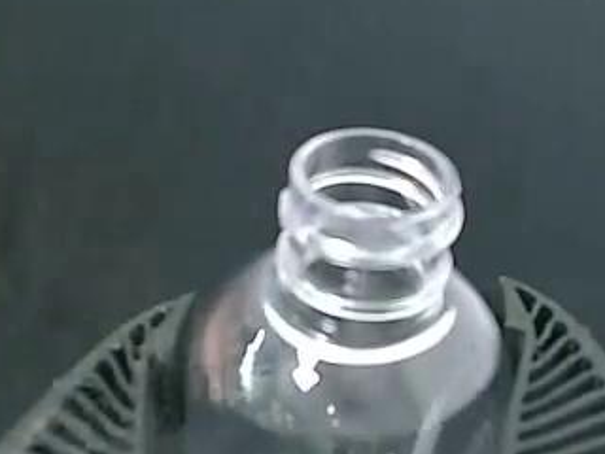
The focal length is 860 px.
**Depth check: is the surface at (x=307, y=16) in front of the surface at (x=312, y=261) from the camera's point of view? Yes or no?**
no

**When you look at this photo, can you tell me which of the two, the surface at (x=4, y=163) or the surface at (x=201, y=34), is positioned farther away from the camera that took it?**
the surface at (x=201, y=34)

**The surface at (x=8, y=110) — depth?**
roughly 0.26 m

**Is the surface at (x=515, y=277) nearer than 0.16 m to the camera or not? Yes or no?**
no

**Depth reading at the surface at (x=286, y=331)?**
roughly 0.11 m

